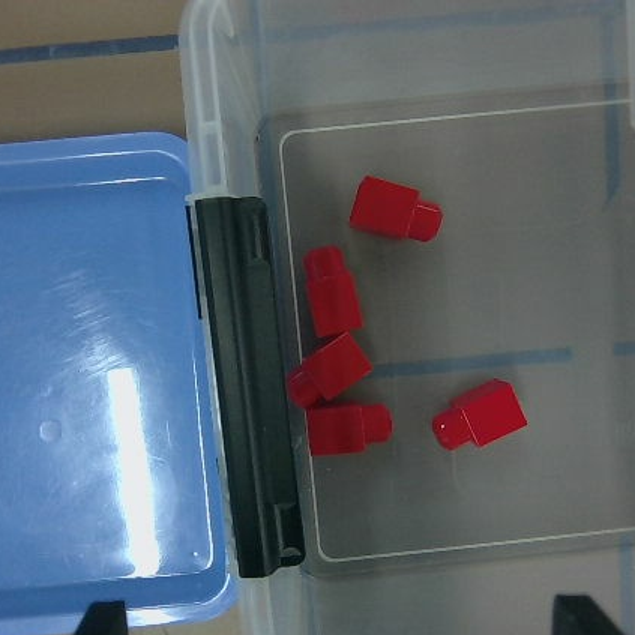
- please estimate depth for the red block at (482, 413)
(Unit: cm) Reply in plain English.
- Looking through the camera, the red block at (482, 413) is about 46.8 centimeters away.
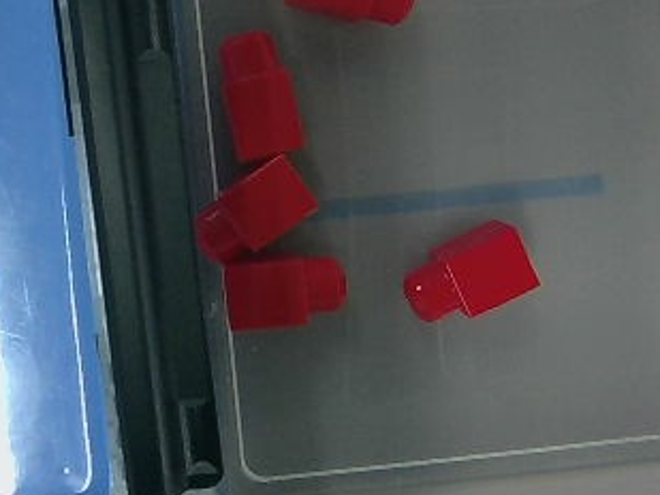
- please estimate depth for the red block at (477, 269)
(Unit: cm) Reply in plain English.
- Looking through the camera, the red block at (477, 269) is about 46.5 centimeters away.
